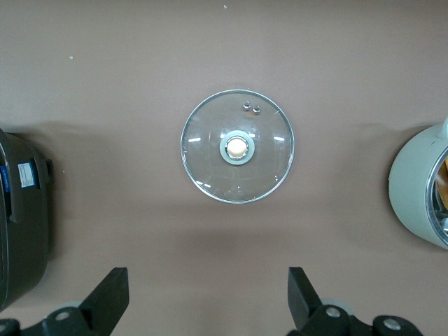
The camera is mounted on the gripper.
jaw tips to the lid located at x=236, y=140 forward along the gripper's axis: 40 centimetres
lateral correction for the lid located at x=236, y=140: right
